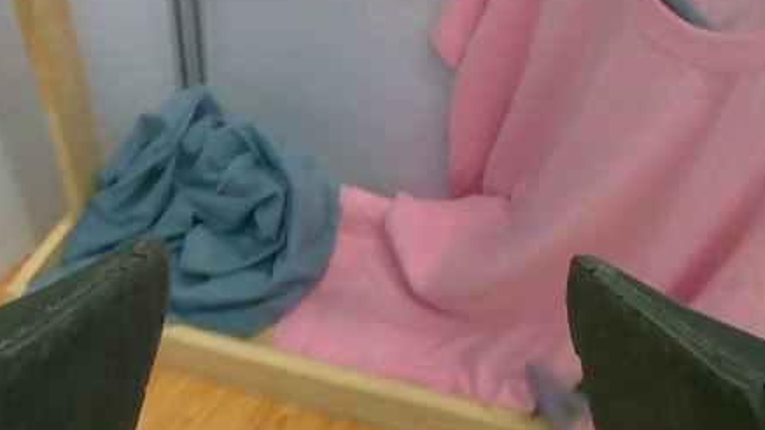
Q1. Operator check: the pink T-shirt @ column 639, row 117 left or right of TCP?
A1. right

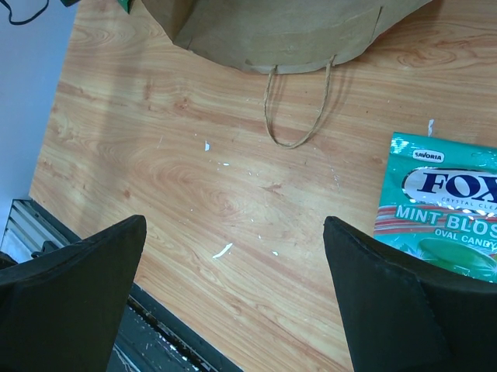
Q2. Operator check: the teal packet @ column 446, row 209 left or right of TCP?
A2. right

